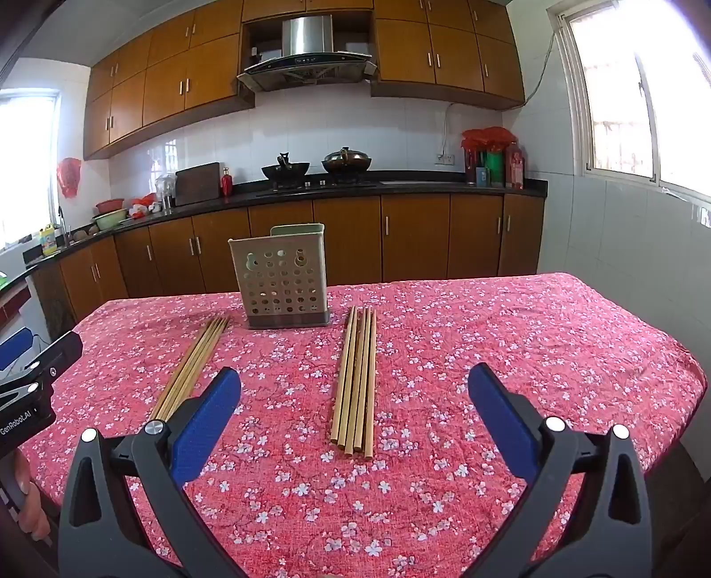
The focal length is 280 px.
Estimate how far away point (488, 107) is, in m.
1.723
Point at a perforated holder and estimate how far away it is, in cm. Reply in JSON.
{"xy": [280, 270], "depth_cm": 37.1}
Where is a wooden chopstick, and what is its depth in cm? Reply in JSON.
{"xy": [351, 314], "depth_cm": 43.4}
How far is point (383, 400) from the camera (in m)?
0.267
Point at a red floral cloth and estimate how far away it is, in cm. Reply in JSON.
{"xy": [280, 496], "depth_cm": 16.5}
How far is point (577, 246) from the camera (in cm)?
126.1
